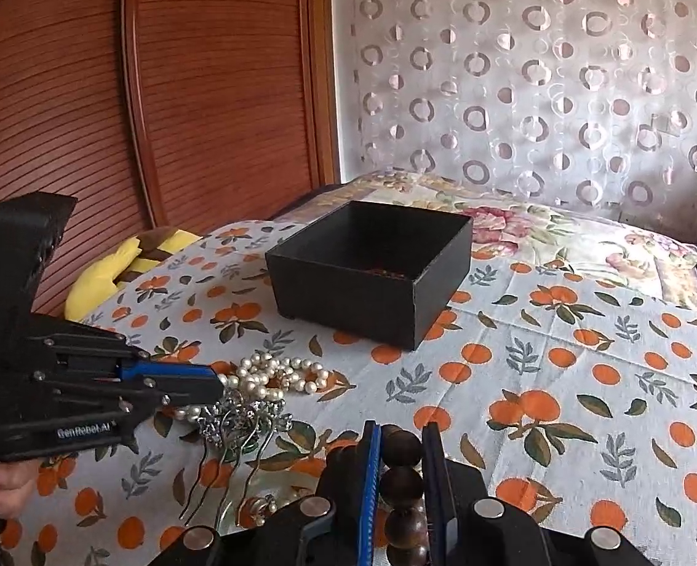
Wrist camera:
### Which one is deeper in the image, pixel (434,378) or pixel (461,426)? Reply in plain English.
Probably pixel (434,378).

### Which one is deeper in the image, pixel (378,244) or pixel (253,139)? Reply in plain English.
Probably pixel (253,139).

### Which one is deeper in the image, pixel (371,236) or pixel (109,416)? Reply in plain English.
Probably pixel (371,236).

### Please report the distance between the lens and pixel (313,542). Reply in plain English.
It's 0.066 m away.

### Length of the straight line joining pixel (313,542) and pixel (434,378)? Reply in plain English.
Roughly 0.179 m in a straight line.

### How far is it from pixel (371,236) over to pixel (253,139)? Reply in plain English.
Somewhere around 0.968 m.

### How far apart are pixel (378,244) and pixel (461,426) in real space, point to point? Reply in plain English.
roughly 0.216 m

